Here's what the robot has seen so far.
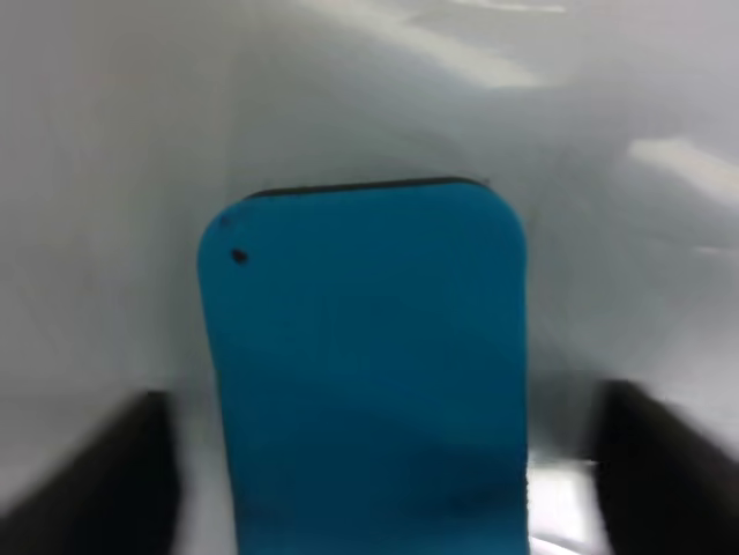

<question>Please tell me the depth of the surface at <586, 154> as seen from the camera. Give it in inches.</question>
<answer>4.5 inches, roughly.</answer>
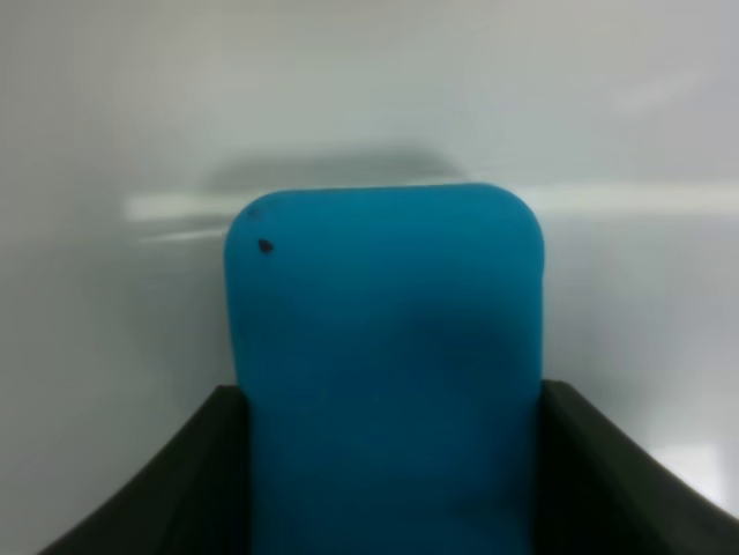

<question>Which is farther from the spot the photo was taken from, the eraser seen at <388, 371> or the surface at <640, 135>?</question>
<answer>The surface at <640, 135> sits farther back.</answer>
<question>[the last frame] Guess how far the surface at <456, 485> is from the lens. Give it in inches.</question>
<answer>Approximately 4.8 inches.</answer>
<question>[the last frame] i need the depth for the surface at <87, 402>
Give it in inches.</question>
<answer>It's 5.7 inches away.</answer>
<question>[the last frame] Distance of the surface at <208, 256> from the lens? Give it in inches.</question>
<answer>5.7 inches from the camera.</answer>
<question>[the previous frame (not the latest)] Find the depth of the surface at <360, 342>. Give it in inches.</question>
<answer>Looks like 4.2 inches.</answer>
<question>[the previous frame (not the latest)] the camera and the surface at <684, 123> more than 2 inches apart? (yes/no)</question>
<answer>yes</answer>
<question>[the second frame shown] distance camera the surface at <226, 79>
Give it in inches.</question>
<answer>Depth: 5.6 inches.</answer>
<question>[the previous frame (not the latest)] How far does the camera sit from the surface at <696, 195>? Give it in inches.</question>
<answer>4.6 inches.</answer>
